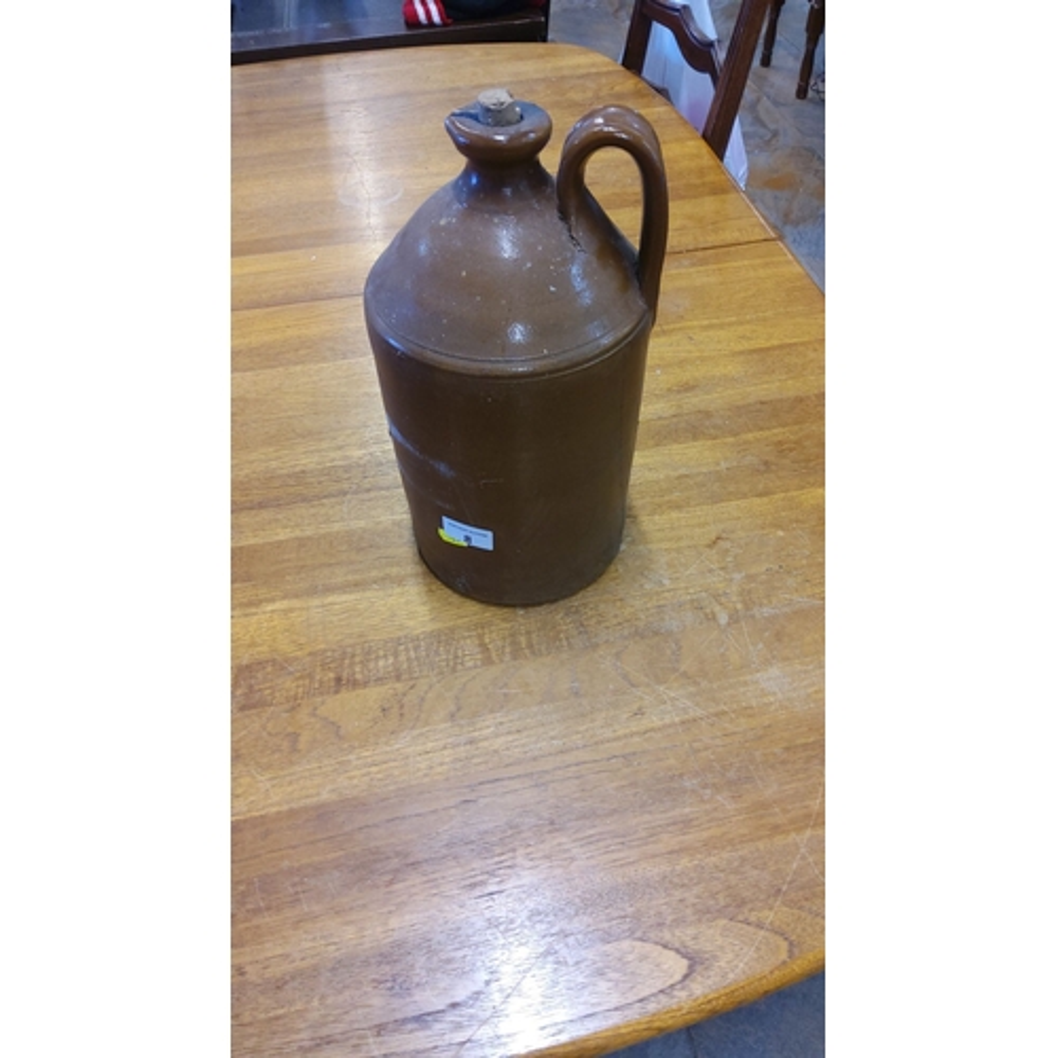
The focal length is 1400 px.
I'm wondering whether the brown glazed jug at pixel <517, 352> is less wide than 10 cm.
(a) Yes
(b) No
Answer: (b) No
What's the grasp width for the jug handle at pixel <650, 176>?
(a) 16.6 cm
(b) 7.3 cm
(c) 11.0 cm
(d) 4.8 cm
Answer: (b) 7.3 cm
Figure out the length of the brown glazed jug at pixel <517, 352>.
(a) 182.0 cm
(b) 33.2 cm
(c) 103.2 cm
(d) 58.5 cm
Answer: (b) 33.2 cm
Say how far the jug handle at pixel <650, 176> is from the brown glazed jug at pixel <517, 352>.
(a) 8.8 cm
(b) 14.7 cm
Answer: (b) 14.7 cm
